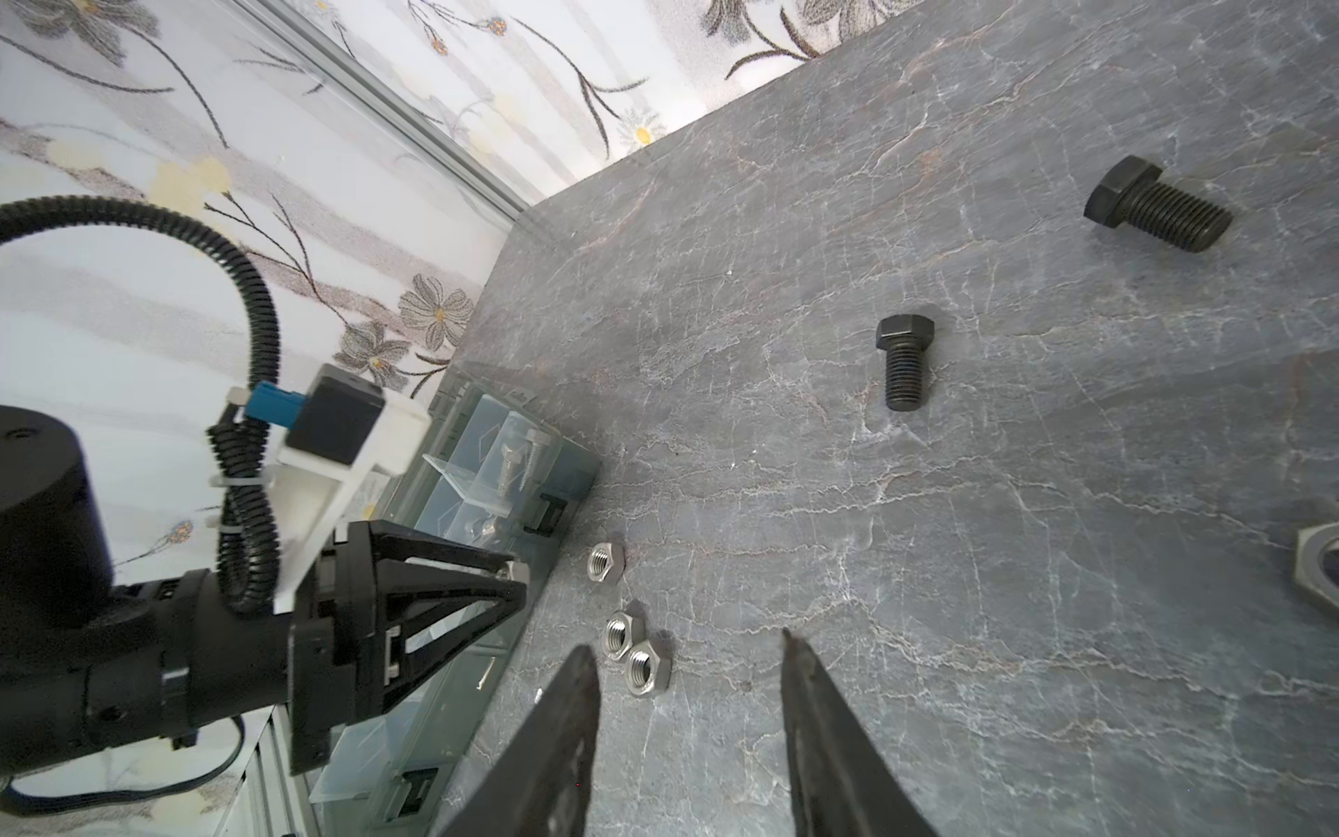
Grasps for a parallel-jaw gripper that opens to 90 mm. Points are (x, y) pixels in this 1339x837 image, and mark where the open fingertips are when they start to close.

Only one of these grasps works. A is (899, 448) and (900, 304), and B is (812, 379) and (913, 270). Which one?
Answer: A

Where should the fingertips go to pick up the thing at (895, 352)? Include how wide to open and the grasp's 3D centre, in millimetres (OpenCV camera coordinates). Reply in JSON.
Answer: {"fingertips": [[863, 379], [966, 359]], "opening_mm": 46, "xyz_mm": [108, -14, 229]}

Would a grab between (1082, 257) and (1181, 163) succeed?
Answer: Yes

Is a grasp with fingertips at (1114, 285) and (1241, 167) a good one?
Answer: Yes

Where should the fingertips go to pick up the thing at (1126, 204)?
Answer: [[1107, 264], [1212, 173]]

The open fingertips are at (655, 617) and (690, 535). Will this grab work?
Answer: No

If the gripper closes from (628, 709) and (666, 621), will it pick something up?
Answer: Yes

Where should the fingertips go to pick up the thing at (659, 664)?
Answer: [[619, 689], [661, 616]]

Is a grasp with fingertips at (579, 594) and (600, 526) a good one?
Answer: No

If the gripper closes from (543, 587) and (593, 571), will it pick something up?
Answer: No

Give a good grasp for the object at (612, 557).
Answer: [[600, 602], [619, 529]]

